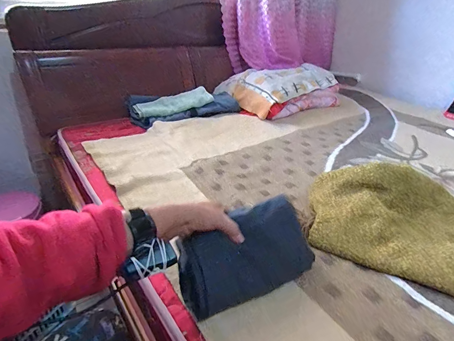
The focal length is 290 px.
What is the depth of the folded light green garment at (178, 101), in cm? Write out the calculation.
Opposite edges: (137, 115), (212, 94)
Real size: about 34.0 cm
Size in the image = sqrt((212 - 137)^2 + (115 - 94)^2) = 78 px
Depth = focal length * real size / size in the image = 290 * 34.0 / 78 = 126.4 cm
